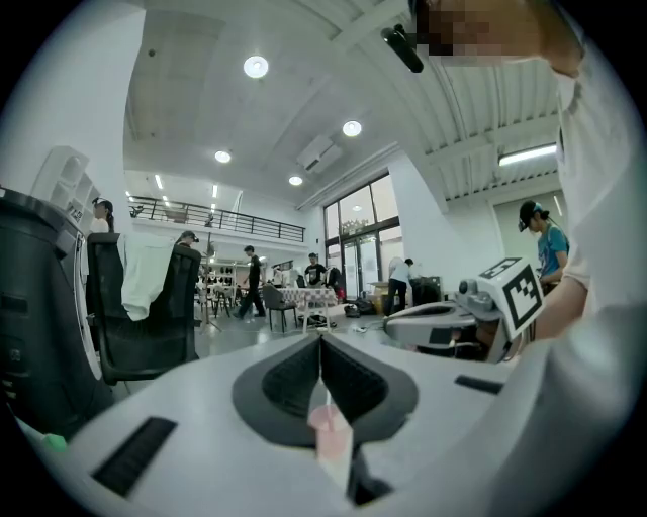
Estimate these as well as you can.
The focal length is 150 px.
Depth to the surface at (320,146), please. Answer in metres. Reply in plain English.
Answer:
The surface at (320,146) sits 3.98 meters from the camera.
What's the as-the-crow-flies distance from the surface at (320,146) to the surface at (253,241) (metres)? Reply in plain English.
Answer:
The surface at (320,146) and the surface at (253,241) are 3.87 meters apart.
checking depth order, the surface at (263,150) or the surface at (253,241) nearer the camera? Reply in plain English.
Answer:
Between the surface at (263,150) and the surface at (253,241), the one that comes first in depth is the surface at (263,150).
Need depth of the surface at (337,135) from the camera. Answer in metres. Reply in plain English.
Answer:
The surface at (337,135) appears at a camera distance of 3.87 meters.
